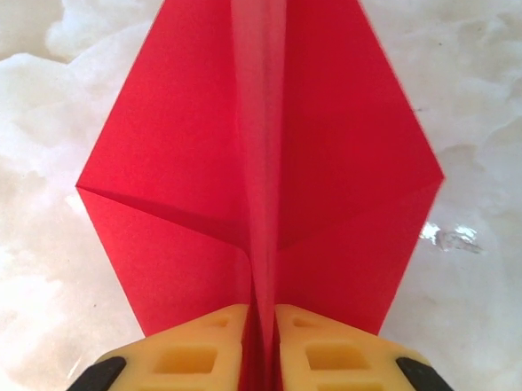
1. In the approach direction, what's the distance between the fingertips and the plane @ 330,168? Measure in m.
0.026 m.
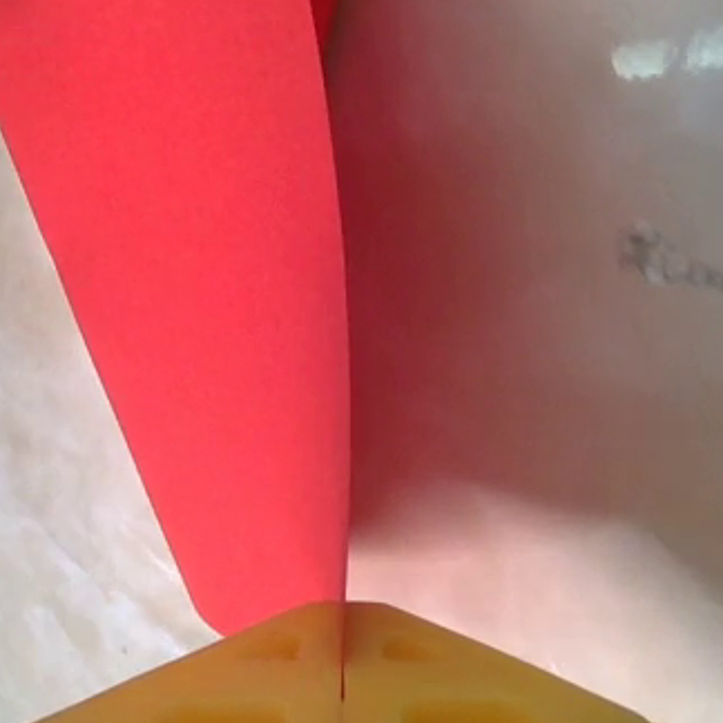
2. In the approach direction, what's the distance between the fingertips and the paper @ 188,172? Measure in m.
0.051 m.
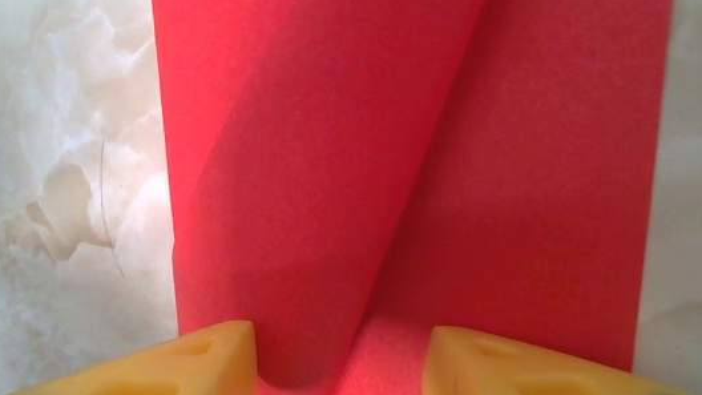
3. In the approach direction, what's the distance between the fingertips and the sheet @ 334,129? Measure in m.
0.009 m.
